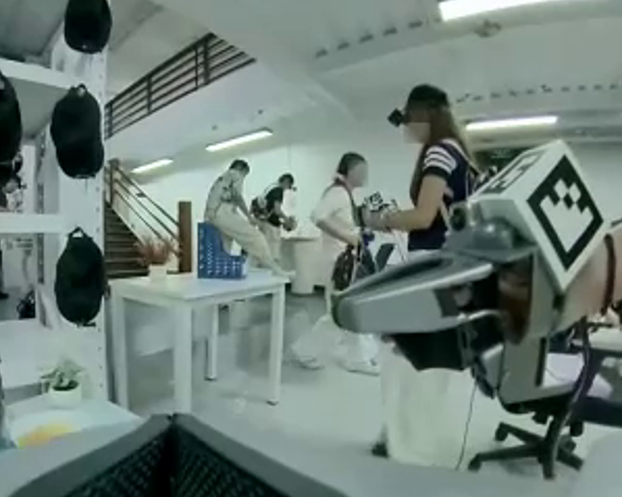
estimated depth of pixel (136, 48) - 3.617 m
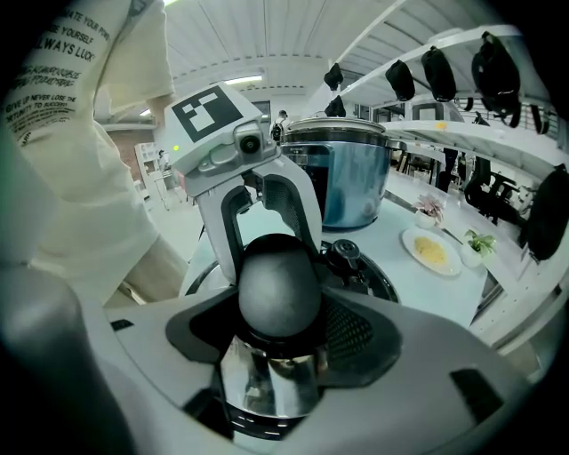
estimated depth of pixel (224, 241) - 0.112 m
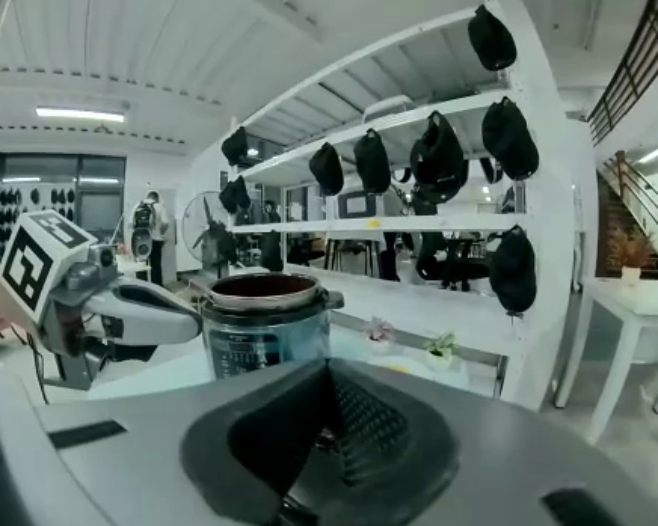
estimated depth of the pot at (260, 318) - 0.325 m
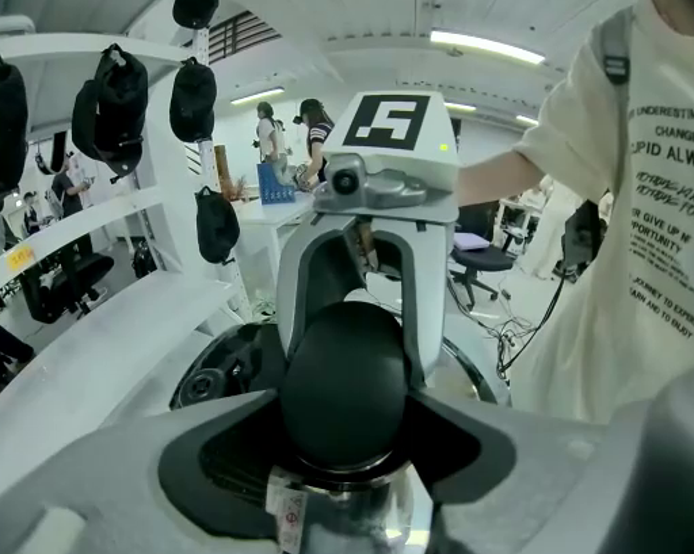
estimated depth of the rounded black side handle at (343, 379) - 0.092 m
